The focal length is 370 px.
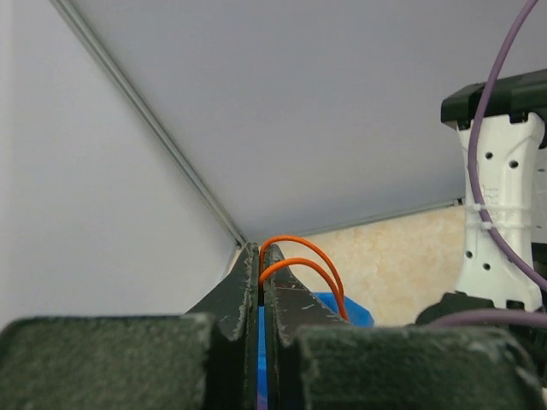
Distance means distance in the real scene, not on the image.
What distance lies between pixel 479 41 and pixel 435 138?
214 mm

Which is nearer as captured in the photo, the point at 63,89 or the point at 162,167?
the point at 63,89

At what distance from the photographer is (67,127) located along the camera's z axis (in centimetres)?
77.3

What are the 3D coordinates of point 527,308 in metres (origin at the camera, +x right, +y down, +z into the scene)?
(0.220, 0.090, 0.323)

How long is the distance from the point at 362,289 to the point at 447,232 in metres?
0.222

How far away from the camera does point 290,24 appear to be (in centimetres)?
75.0

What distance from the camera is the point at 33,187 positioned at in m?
0.688

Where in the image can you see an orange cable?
(314, 265)

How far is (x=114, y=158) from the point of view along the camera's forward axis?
864mm

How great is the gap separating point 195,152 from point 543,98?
0.838 meters

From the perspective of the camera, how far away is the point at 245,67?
2.730ft

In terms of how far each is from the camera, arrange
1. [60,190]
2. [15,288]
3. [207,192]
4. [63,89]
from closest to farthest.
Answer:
[15,288] < [60,190] < [63,89] < [207,192]

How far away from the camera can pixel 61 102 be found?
2.545 ft

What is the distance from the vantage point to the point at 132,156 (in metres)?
0.913

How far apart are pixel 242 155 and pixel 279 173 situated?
11.4 cm

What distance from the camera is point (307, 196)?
3.395 feet

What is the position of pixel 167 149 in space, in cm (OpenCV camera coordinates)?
(-29.5, -15.4, 102.1)
